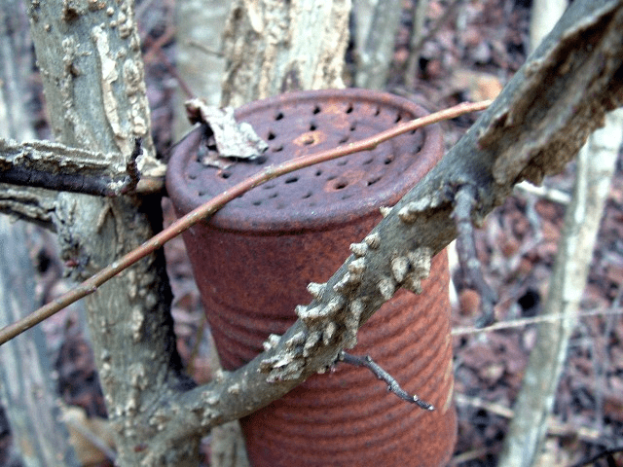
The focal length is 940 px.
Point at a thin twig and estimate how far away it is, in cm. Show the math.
Location: (384, 378)
Edge pixels: (342, 351), (433, 410)
Span in pixels = √((433 - 342)² + (410 - 351)²) = 108 px
Actual span ≈ 2.7 cm
Distance from the camera = focal length × actual span / span in pixels = 940 × 2.7 / 108 = 23.5 cm
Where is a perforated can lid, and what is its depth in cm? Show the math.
Location: (320, 180)
Edge pixels: (168, 192), (441, 135)
Span in pixels = √((441 - 168)² + (192 - 135)²) = 279 px
Actual span ≈ 7.5 cm
Distance from the camera = focal length × actual span / span in pixels = 940 × 7.5 / 279 = 25.3 cm
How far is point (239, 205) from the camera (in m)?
0.240
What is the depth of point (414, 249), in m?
0.201
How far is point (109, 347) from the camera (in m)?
0.294
